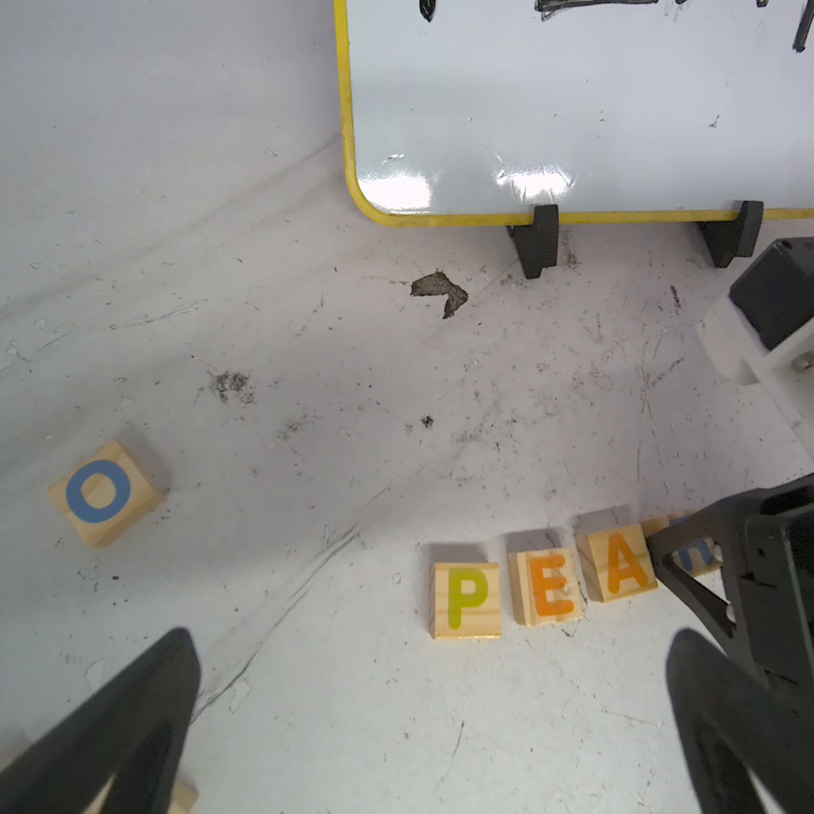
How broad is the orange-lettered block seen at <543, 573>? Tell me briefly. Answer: Just about 3.2 cm.
